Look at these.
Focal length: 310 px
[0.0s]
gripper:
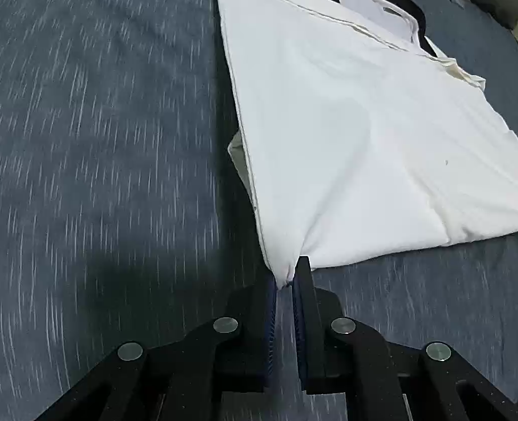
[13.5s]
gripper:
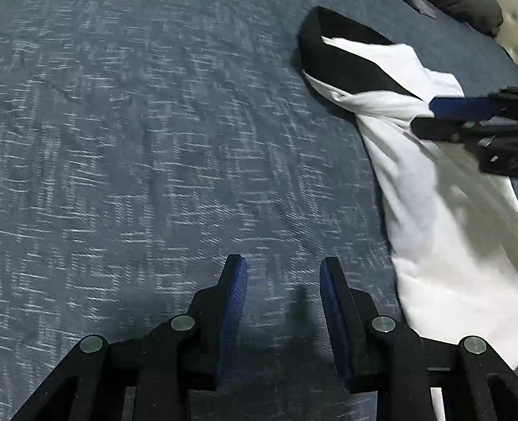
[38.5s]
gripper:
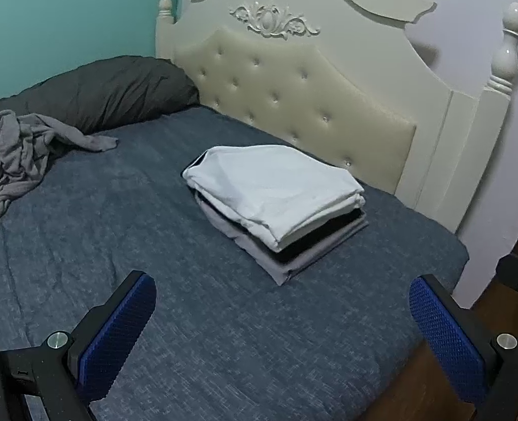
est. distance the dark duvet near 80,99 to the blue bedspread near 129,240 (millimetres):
635
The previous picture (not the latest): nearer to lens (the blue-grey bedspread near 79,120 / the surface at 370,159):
blue-grey bedspread near 79,120
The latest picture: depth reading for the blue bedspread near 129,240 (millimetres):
638
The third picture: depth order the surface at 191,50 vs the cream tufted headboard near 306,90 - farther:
surface at 191,50
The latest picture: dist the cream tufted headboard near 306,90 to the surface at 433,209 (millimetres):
486
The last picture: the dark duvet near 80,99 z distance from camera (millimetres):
916
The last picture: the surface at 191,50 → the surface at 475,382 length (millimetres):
1343
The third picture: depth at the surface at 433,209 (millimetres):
709
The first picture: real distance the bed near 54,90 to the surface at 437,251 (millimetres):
346
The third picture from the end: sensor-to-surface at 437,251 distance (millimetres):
266
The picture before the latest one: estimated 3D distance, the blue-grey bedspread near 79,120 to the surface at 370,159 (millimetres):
196
